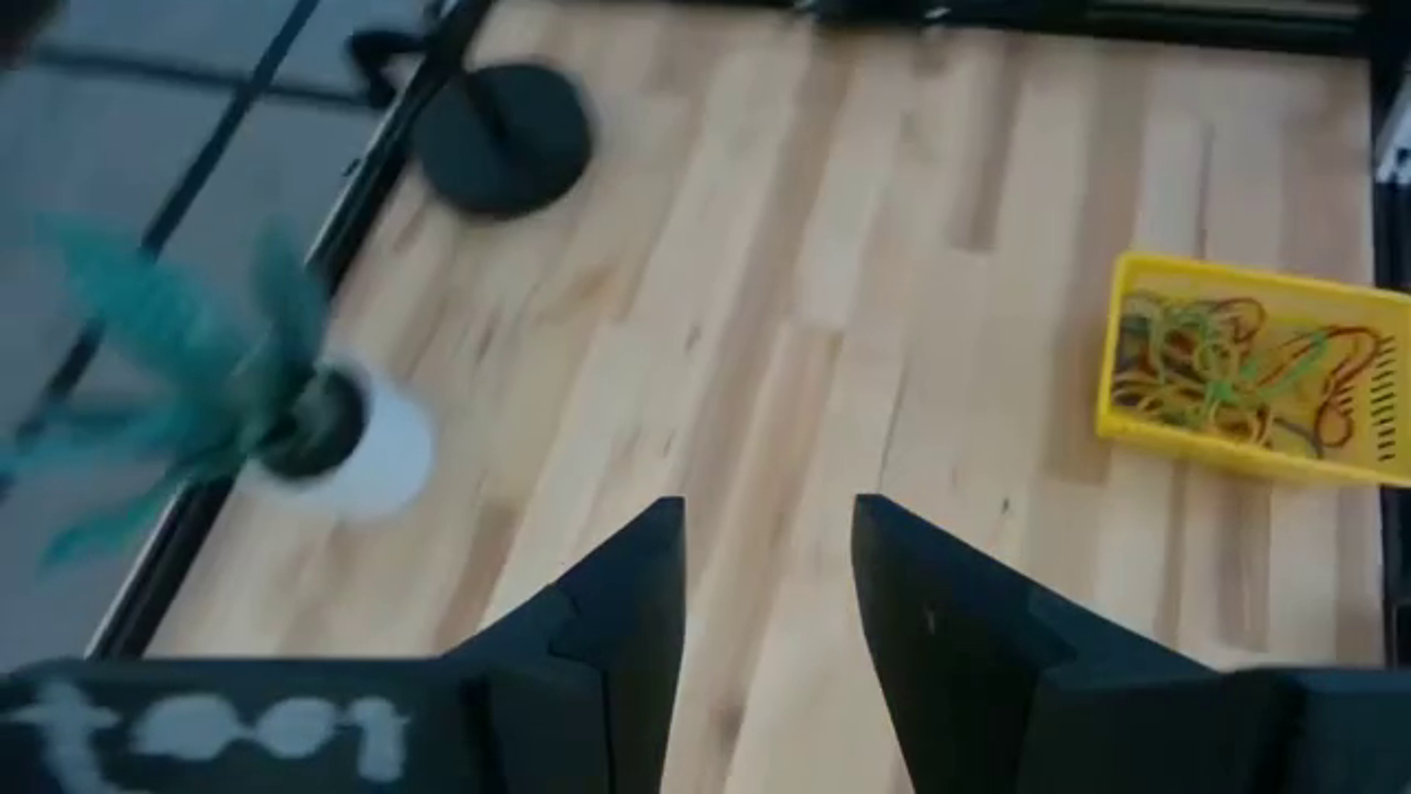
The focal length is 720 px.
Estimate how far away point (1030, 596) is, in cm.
7.2
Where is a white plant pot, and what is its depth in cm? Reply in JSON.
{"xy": [364, 488], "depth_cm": 44.8}
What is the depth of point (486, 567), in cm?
47.0
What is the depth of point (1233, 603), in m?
0.397
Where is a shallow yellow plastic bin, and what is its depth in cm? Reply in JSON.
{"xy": [1257, 373], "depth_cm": 43.3}
